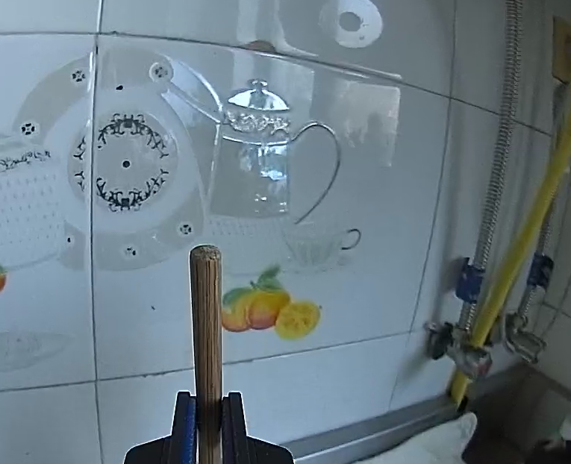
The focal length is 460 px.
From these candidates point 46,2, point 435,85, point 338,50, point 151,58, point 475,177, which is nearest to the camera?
point 46,2

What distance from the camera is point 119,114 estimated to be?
280 millimetres

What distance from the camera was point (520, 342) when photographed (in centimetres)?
54.0

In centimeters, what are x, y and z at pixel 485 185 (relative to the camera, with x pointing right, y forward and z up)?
(23.1, 49.4, 5.8)

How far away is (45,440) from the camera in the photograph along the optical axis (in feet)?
0.99

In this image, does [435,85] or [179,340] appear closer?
[179,340]

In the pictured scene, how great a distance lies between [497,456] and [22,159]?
0.73m

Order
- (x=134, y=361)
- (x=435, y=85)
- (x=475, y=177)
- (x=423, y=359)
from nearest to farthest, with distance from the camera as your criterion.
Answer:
(x=134, y=361)
(x=435, y=85)
(x=475, y=177)
(x=423, y=359)

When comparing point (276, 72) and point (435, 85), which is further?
point (435, 85)

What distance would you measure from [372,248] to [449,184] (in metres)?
0.12

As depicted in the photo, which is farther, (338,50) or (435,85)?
(435,85)

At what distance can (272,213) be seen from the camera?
1.176 ft

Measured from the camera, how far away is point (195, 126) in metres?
0.31

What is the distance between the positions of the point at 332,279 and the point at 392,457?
0.804 ft

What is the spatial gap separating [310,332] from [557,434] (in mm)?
441

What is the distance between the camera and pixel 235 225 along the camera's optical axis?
0.34 m

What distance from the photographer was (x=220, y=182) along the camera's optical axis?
0.33 meters

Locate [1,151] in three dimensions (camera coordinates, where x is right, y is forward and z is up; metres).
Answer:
(-0.173, 0.244, 0.055)

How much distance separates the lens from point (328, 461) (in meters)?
0.44

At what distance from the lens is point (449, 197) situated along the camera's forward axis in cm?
46.5

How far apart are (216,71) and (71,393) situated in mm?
262

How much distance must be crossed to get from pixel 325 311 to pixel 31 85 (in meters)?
0.30

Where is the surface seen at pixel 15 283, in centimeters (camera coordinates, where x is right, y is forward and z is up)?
(-17.9, 26.7, -3.1)
